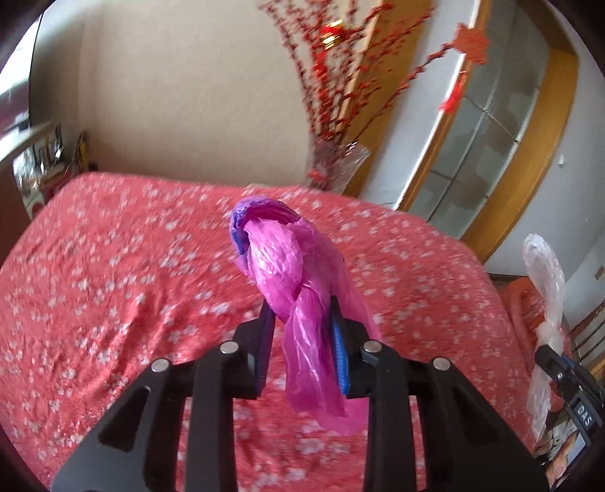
1. is the point at (184, 276) nearer to camera compared to the point at (373, 60)
yep
2. is the point at (156, 373) nearer to camera compared to the point at (214, 176)
yep
3. is the point at (253, 203) nearer to camera compared to the point at (423, 296)
yep
4. What's the distance from my viewpoint to the point at (252, 332) in cm?
8.3 centimetres
5. need distance the point at (184, 276) to the point at (253, 203)
[cm]
10.6 centimetres
6. What distance separates the point at (252, 332) from the point at (373, 60) in cm?
77.2 centimetres
7. need distance the point at (156, 373) to the point at (423, 296)
[cm]
25.3 centimetres
